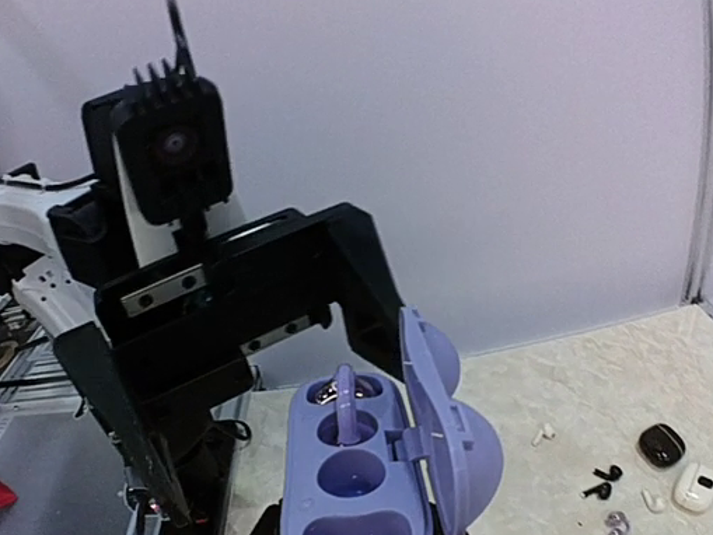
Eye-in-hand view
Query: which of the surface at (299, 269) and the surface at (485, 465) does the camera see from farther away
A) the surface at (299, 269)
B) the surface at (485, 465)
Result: A) the surface at (299, 269)
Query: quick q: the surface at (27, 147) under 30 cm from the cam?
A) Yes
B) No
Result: B) No
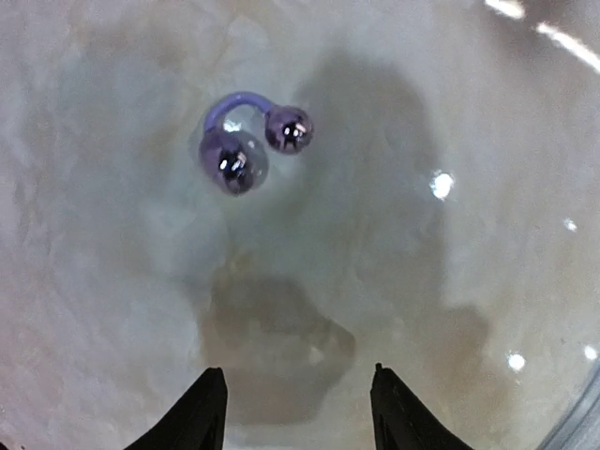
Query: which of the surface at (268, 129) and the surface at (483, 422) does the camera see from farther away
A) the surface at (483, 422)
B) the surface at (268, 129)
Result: A) the surface at (483, 422)
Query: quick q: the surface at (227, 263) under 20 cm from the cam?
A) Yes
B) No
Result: A) Yes
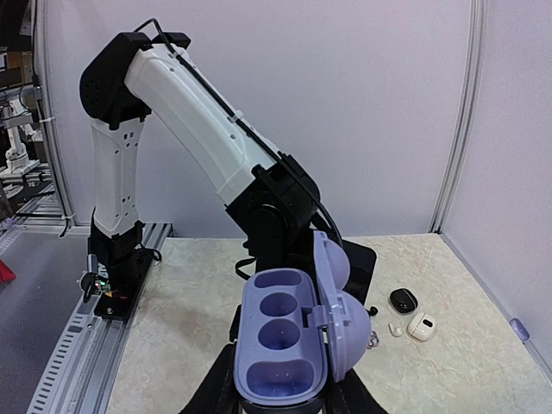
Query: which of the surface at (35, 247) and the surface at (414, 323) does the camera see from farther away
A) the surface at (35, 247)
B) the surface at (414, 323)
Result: A) the surface at (35, 247)
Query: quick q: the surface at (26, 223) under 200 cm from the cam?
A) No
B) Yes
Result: B) Yes
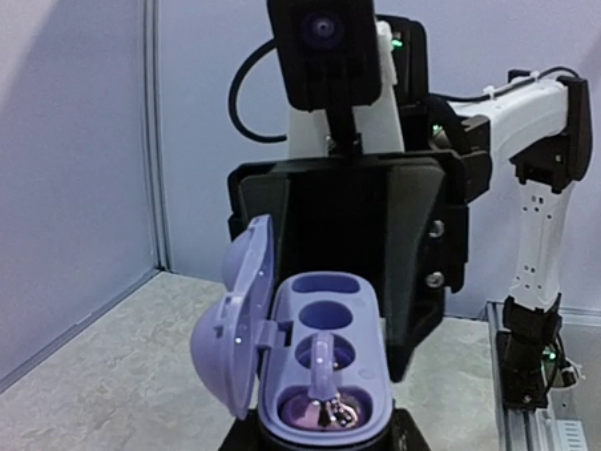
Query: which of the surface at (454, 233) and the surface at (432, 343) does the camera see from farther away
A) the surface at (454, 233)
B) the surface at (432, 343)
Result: B) the surface at (432, 343)
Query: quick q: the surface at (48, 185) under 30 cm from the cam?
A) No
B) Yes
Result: A) No
